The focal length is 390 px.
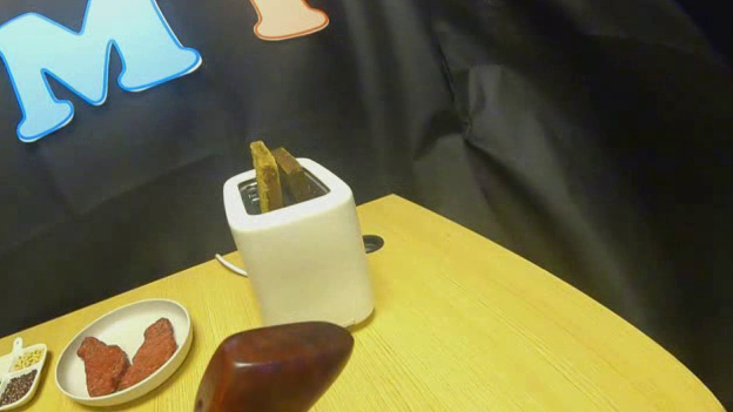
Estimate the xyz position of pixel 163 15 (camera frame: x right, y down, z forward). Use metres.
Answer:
(-0.311, -0.418, 0.537)

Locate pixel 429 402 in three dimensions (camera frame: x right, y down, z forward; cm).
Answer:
(6.4, 17.2, 26.9)

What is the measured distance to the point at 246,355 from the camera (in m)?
0.069

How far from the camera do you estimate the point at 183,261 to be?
0.633 m

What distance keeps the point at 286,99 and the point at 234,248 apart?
33.7 cm

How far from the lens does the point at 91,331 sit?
39.3 cm

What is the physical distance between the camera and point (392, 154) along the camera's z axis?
0.782 metres

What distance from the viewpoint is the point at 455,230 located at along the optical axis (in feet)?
1.832

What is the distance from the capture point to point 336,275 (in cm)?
34.7

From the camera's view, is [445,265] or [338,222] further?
[445,265]

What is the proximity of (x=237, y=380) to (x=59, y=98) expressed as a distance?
2.244 feet

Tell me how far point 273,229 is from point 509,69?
0.660 metres

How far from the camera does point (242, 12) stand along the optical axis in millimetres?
605

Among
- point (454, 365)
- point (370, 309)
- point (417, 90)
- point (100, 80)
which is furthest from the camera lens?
point (417, 90)

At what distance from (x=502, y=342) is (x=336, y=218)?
204 millimetres

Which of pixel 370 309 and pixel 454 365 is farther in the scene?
pixel 370 309

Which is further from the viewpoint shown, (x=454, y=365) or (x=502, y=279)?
(x=502, y=279)

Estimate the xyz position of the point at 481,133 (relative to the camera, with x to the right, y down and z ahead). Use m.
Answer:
(0.253, -0.179, 0.768)

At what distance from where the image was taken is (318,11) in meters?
0.670

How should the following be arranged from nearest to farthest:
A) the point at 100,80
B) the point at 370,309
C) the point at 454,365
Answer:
1. the point at 454,365
2. the point at 370,309
3. the point at 100,80

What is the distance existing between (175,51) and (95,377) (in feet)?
1.998

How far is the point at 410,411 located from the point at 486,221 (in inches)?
23.31

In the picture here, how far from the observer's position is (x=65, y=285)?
519mm
